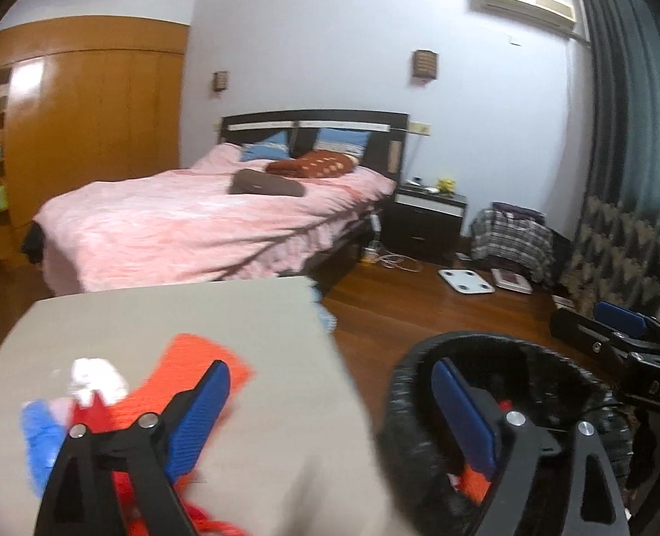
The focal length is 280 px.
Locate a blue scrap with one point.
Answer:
(40, 438)

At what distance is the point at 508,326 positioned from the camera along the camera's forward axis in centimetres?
121.0

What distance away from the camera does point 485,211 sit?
66.37 inches

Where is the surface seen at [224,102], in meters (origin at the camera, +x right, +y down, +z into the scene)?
(-1.146, -1.828, 2.515)

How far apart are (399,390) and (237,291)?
11.77 inches

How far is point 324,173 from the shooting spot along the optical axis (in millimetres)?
1629

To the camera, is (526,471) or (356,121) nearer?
(526,471)

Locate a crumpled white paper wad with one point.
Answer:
[95,379]

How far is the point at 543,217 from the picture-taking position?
5.095ft

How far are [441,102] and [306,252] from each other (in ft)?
5.394

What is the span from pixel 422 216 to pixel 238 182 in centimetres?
119.2

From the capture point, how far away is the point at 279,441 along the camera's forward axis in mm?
208

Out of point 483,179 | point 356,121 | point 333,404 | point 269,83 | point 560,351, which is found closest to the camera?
point 333,404

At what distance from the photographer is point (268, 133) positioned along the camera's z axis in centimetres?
237.7

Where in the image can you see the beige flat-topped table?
(157,320)

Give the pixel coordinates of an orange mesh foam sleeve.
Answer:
(194,374)

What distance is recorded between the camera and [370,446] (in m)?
0.207

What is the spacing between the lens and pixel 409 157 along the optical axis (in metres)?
2.005

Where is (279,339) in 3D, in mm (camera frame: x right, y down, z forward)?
(-62, 88, 337)

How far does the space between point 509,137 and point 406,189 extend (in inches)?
37.76

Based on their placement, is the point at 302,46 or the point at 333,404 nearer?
the point at 333,404
